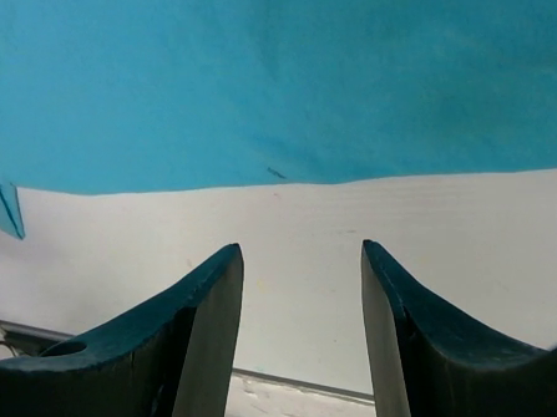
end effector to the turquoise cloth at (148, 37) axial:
11.3cm
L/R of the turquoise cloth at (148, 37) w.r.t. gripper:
left
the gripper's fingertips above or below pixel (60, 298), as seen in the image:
above
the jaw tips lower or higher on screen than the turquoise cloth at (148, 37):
lower
